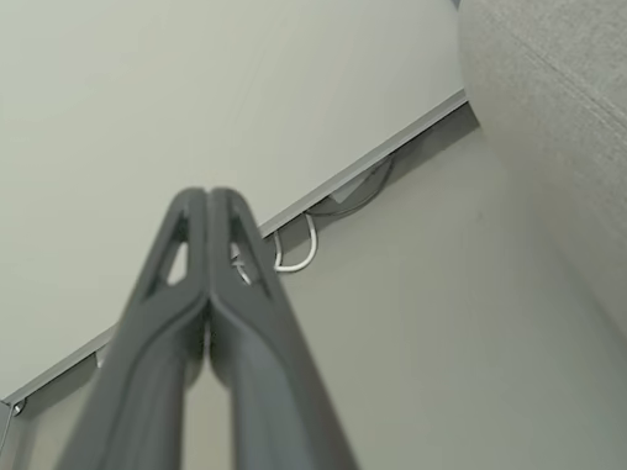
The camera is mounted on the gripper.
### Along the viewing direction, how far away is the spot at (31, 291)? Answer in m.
Approx. 0.860 meters.

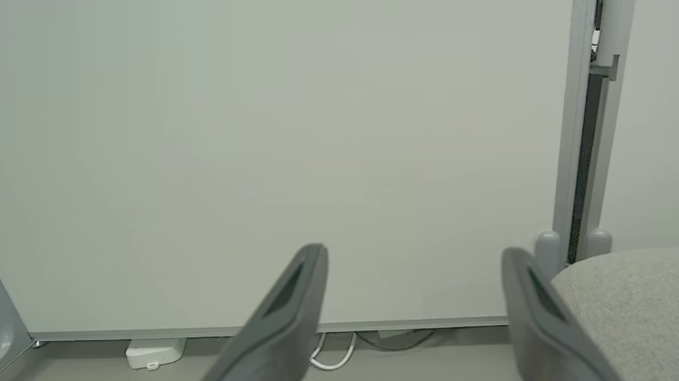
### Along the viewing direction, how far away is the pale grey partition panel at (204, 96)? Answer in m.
Approx. 0.666 meters.

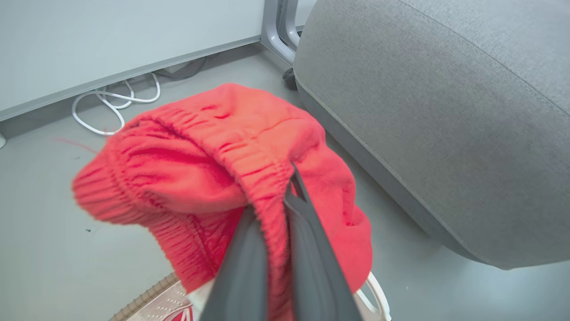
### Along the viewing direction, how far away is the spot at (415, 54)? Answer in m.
Approx. 0.299 meters.

